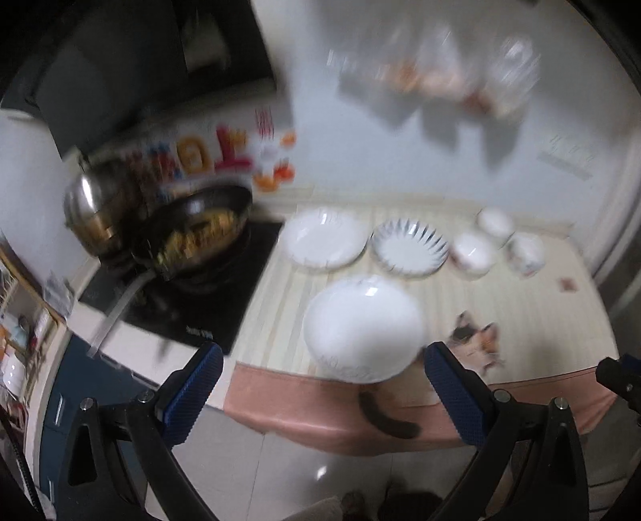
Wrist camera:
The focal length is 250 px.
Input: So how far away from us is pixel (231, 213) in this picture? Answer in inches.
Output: Roughly 21.0 inches.
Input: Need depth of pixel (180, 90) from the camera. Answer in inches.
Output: Roughly 14.8 inches from the viewpoint.
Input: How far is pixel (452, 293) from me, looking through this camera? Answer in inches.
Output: 17.0 inches from the camera.
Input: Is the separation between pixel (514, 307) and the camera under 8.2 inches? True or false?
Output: false
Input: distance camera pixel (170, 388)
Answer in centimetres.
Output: About 7.3 centimetres from the camera.
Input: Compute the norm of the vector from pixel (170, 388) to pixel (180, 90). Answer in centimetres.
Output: About 60.3 centimetres apart.
